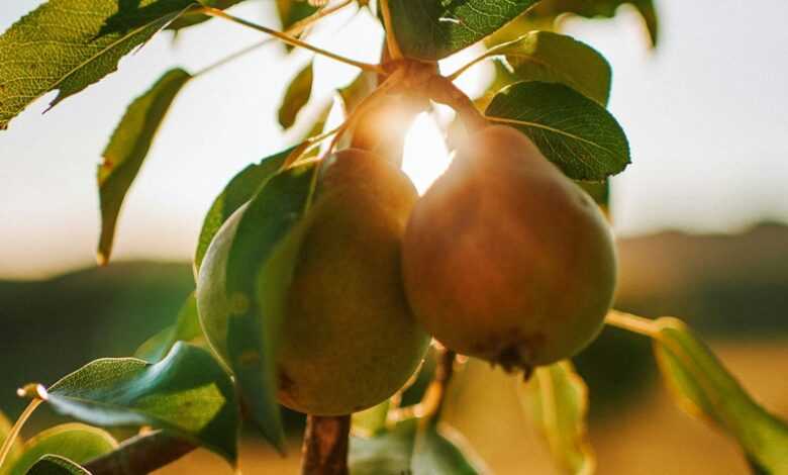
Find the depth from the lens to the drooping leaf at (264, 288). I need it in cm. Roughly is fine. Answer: Around 34 cm.
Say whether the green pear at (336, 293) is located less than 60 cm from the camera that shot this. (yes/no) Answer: Yes.
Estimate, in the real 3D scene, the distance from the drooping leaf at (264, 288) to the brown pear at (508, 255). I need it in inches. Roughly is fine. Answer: Around 3 in.
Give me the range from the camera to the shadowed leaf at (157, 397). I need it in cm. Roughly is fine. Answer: Around 38 cm.
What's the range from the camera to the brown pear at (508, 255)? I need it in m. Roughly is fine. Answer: Around 0.36 m.
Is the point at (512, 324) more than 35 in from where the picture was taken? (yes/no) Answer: No.
